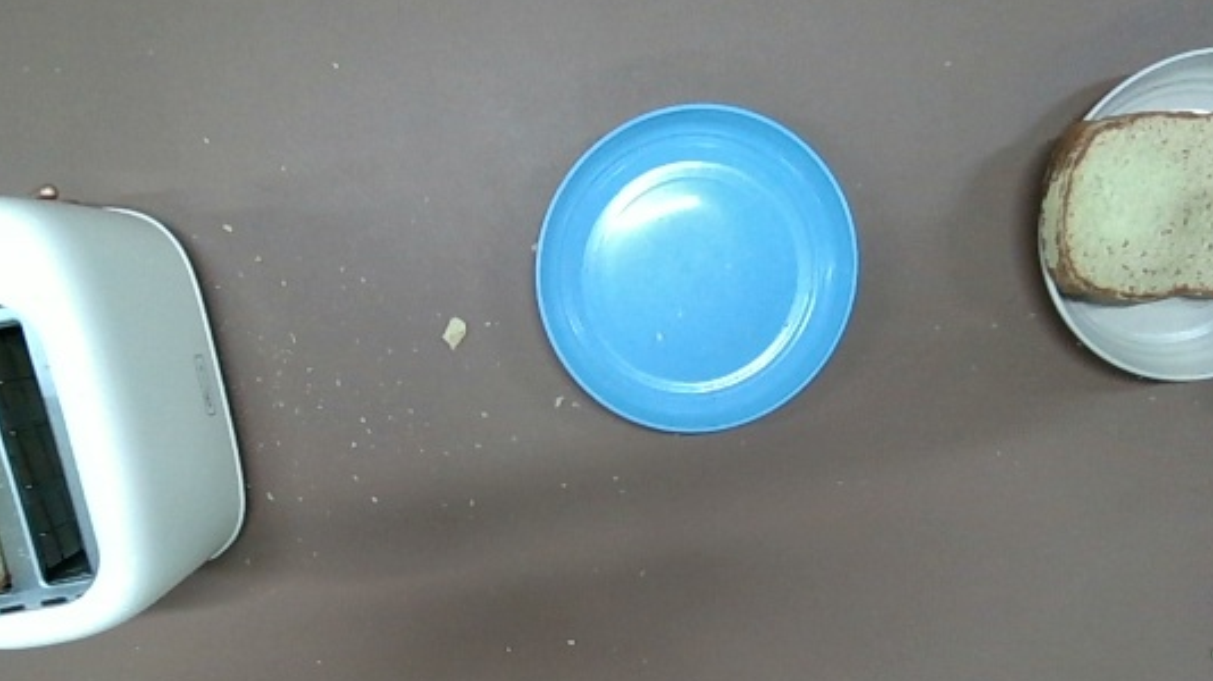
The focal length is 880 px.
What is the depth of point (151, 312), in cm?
47.8
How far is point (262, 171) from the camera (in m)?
0.553
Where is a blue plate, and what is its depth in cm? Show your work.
Pixel: (698, 246)
Opposite edges: (580, 384), (811, 153)
Size in pixels = √((811 − 580)² + (384 − 153)²) = 327 px
Real size ≈ 19.8 cm
Distance from the camera = focal length × real size / size in pixels = 880 × 19.8 / 327 = 53.3 cm
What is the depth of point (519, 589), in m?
0.604
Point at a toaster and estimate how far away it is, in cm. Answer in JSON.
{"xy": [62, 316], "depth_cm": 41.0}
